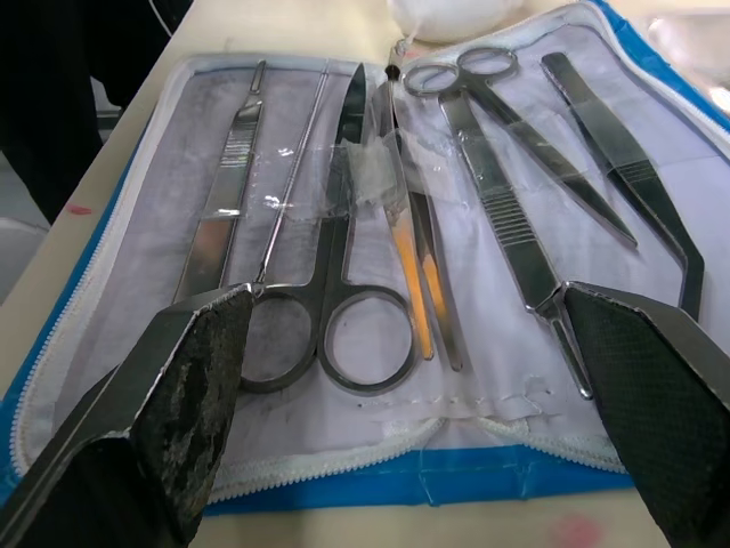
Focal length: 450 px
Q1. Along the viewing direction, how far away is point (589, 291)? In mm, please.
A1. 89mm.

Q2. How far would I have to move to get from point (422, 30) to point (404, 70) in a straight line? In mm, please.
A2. 47mm.

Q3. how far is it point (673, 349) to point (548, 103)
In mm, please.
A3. 115mm.

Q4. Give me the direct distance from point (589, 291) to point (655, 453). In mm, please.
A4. 32mm.

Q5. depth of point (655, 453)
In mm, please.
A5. 68mm.

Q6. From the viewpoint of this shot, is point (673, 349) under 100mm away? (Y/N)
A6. Y.

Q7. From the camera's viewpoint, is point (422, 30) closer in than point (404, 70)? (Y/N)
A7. N.

